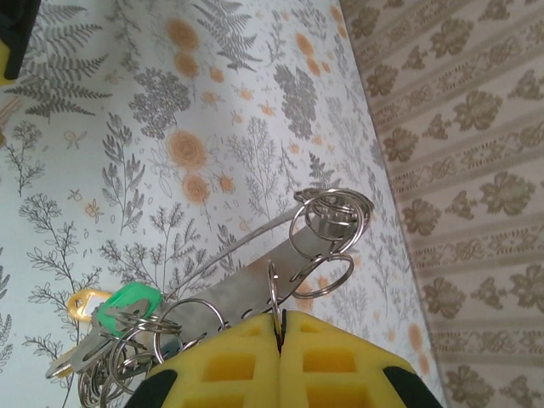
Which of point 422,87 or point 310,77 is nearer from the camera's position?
point 310,77

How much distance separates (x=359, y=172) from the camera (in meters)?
0.55

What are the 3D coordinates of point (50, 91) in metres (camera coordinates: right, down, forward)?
(-0.183, -0.092, 0.269)

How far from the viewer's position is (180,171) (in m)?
0.33

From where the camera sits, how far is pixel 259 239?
367 mm

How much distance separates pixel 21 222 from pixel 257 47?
0.37 metres

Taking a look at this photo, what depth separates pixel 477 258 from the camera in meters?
0.53

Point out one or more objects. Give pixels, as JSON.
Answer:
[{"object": "keyring", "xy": [274, 294]}]

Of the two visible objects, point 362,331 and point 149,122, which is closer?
point 149,122

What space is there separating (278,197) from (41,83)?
0.835ft

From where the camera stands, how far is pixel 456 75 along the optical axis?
557 millimetres

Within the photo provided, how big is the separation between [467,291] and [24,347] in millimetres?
576

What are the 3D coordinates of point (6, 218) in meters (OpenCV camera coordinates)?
(-0.185, 0.010, 0.226)

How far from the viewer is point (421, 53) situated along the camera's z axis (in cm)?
60.3

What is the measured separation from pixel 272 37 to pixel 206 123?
218 mm

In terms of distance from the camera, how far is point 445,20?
57.3cm

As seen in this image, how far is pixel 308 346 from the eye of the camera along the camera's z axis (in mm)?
71

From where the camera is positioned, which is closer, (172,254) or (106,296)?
(106,296)
